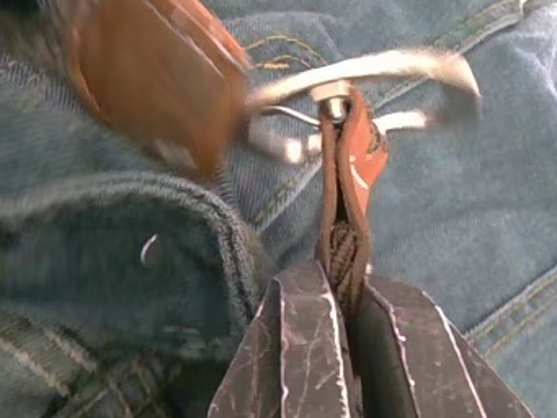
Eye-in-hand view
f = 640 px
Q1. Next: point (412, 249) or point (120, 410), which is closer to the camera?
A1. point (120, 410)

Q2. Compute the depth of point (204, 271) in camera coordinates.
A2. approx. 11.7 centimeters

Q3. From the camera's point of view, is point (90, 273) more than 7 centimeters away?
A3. yes

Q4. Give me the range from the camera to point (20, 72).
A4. approx. 11.7 centimeters

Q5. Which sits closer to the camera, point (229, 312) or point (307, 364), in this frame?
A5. point (307, 364)

